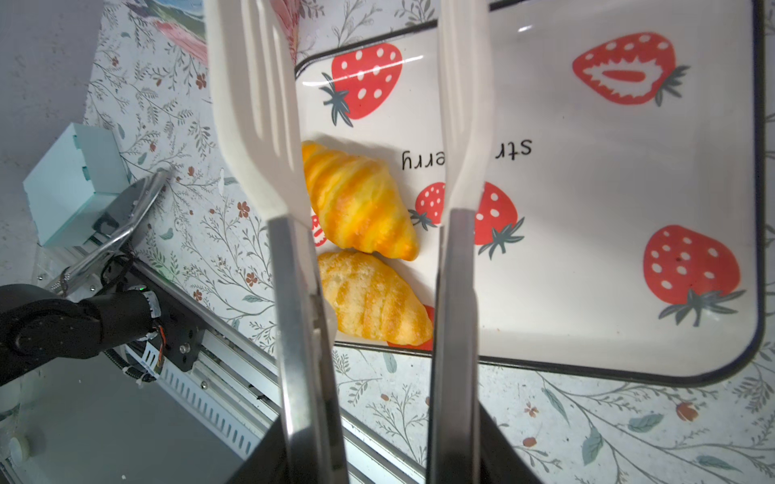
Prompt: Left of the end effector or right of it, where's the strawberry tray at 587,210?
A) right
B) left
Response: A

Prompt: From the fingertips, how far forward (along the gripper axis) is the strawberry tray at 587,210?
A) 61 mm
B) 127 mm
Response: B

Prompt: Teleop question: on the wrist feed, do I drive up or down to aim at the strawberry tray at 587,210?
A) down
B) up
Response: B

